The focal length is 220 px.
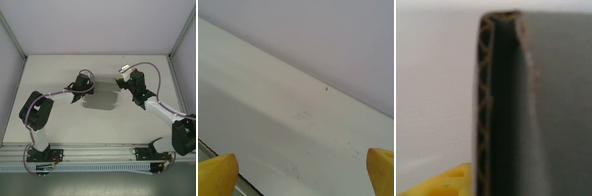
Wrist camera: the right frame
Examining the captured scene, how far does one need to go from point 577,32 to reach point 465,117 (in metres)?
0.160

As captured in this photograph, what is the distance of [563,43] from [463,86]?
120 mm

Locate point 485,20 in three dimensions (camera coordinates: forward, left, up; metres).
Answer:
(0.207, 0.008, 0.073)

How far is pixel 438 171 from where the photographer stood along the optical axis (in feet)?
0.485

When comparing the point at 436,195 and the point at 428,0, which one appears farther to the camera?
the point at 428,0

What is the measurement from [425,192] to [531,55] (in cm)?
17.0

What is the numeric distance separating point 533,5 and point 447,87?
13.5cm

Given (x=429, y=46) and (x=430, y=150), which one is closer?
(x=430, y=150)

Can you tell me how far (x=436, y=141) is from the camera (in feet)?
0.504

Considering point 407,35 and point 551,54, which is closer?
point 407,35

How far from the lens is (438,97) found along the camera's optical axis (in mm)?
165

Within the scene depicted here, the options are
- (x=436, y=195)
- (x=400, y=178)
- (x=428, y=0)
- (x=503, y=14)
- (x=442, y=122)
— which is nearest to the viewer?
(x=436, y=195)

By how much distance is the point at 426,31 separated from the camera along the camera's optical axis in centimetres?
18.1

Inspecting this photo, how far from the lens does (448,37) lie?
7.34 inches

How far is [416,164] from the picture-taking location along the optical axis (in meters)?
0.144

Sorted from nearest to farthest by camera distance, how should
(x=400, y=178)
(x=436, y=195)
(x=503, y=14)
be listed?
(x=436, y=195)
(x=400, y=178)
(x=503, y=14)

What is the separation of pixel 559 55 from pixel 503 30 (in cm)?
6.1

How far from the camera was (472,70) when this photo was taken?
183mm

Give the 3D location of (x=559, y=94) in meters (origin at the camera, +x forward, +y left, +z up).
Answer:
(0.204, -0.059, 0.003)

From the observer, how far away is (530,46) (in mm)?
215

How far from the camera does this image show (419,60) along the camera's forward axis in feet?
0.559

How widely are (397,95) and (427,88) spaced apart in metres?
0.023

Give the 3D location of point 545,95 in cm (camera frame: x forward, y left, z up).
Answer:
(19.9, -4.5, 0.2)
